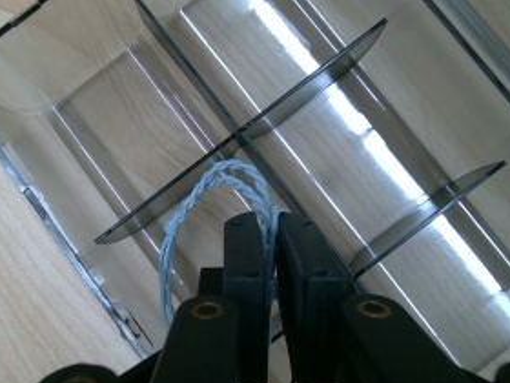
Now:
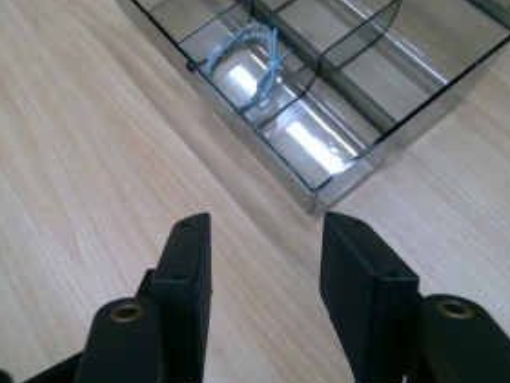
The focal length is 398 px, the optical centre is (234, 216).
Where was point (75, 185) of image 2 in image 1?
out of view
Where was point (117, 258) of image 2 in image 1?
out of view
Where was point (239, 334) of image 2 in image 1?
out of view
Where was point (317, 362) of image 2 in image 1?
out of view
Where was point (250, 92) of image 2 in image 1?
hidden
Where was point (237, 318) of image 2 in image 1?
out of view
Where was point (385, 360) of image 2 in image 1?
on the gripper
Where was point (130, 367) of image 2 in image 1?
on the gripper
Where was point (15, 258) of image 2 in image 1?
out of view
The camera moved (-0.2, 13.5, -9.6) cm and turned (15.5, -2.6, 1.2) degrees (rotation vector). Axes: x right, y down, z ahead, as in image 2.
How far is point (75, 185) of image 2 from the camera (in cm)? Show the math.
Match in image 1: out of view, so can't triangulate
Depth by eye ≈ 22.8 cm
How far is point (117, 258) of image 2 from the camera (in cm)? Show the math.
Match in image 1: out of view, so can't triangulate
Depth by eye ≈ 21.2 cm
